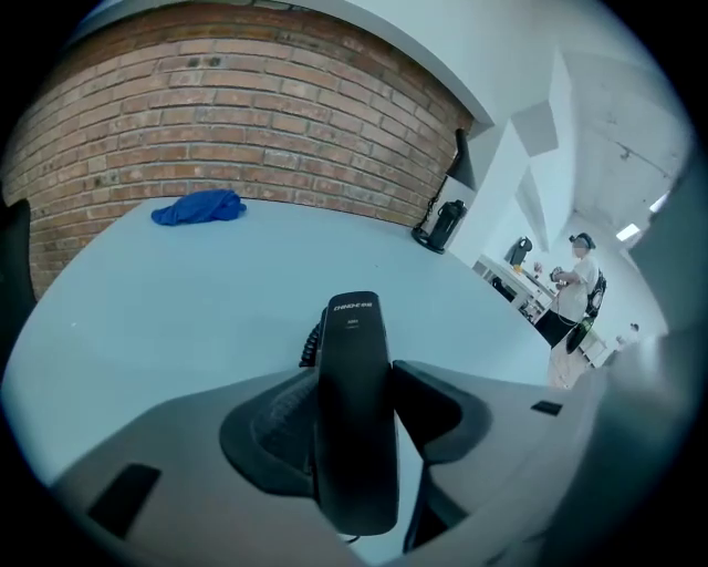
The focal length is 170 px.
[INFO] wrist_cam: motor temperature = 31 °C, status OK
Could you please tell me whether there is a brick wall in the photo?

Yes, there is.

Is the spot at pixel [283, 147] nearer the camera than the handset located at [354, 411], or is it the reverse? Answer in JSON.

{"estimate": "handset located at [354, 411]"}

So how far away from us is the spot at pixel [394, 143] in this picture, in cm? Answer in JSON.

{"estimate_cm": 53}

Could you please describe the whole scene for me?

A gripper is holding a black telephone handset above a white table that stands against a brick wall. A crumpled blue cloth lies near the wall, and a black device stands toward the back right of the table. Further right, a person in a light top and dark headgear stands in a bright white room.

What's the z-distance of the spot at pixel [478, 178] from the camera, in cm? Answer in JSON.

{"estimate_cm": 59}

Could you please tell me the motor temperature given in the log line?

31 °C

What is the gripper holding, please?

The gripper is holding a black telephone handset.

